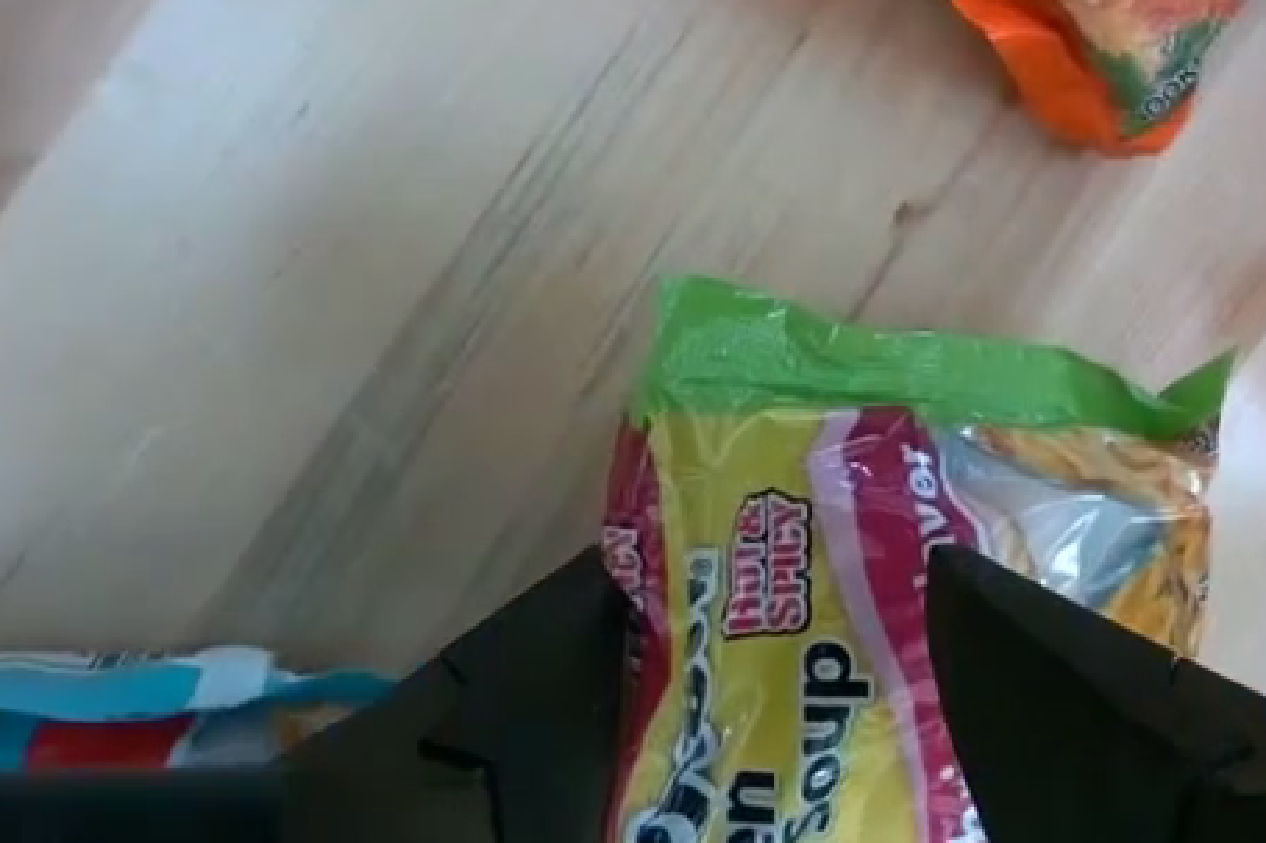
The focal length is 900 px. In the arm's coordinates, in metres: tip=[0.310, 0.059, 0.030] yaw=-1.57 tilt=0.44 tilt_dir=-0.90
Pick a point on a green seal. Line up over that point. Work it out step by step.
Green seal: at (911, 379)
Going straight down, the gripper lands at: (776, 588)
Error right in the picture ~ 0.025 m
Error up in the picture ~ 0.025 m
Picture right, in the arm's axes = (cos(yaw), sin(yaw)) = (cos(-1.57), sin(-1.57)) = (0.001, -1.000)
Picture up, in the arm's axes = (-sin(yaw), cos(yaw)) = (1.000, 0.001)
Move = error right * picture right + error up * picture up = 0.025 * (0.001, -1.000) + 0.025 * (1.000, 0.001) = (0.025, -0.025) m
Target = tip + move = (0.310, 0.059) + (0.025, -0.025) = (0.335, 0.034) m
Distance to move = sqrt(0.025**2 + (-0.025)**2) = 0.035 m
Lined up before moving (within 0.02 m)? 0.035 >= 0.02, so no
